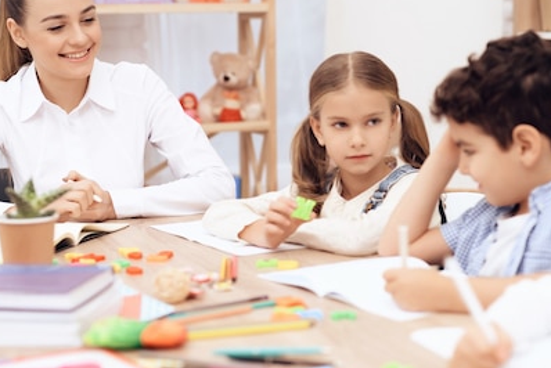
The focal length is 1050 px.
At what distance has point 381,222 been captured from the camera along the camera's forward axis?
164 centimetres

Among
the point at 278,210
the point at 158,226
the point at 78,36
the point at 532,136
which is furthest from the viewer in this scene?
the point at 78,36

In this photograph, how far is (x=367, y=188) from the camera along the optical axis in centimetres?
185

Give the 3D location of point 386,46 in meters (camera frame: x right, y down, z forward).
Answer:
(0.38, -0.47, 3.56)

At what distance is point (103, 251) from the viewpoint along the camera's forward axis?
1.75 metres

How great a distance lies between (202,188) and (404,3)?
155 cm

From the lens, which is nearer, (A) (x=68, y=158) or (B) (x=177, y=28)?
(A) (x=68, y=158)

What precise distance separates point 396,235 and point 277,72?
103 inches

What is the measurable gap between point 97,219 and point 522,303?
1176mm

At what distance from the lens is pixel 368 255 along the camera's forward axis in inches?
65.2

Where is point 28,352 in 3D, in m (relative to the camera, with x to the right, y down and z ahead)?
(-0.27, 0.18, 1.14)

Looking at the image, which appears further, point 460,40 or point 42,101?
point 460,40

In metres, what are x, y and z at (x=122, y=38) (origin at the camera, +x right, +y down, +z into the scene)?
(-0.55, -0.53, 3.80)

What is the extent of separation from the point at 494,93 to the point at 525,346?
41 cm

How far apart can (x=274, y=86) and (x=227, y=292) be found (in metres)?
2.31

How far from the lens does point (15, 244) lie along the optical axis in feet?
4.68

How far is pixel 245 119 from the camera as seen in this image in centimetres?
369

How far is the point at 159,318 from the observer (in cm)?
126

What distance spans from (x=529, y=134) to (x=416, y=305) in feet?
0.87

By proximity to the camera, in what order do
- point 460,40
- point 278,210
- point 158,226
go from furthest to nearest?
point 460,40 > point 158,226 > point 278,210

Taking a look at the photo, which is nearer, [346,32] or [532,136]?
[532,136]

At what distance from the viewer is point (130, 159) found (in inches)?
97.2

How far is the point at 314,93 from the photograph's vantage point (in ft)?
6.13
